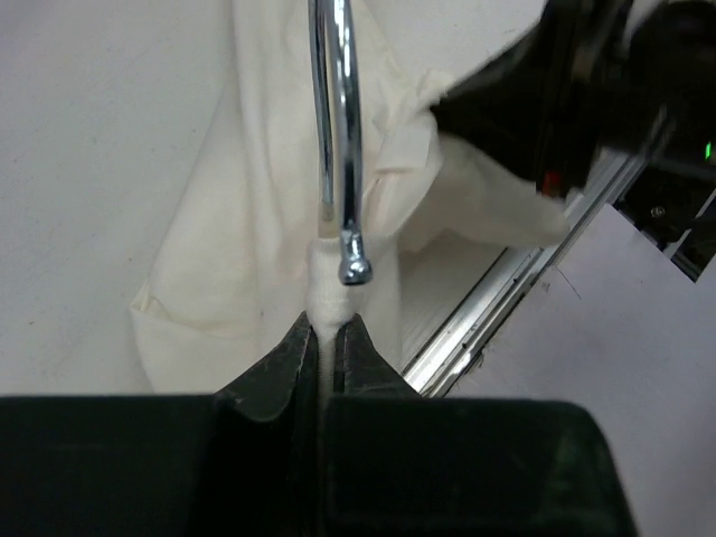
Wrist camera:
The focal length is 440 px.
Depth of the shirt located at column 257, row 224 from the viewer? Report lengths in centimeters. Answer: Maybe 37.4 centimeters.
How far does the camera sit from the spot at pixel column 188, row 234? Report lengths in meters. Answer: It's roughly 0.371 meters from the lens.
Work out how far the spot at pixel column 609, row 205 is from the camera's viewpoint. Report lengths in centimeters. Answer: Looks like 43.9 centimeters.
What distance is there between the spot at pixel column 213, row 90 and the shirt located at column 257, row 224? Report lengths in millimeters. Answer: About 152 millimeters apart.
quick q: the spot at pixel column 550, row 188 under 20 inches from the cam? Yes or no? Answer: Yes.
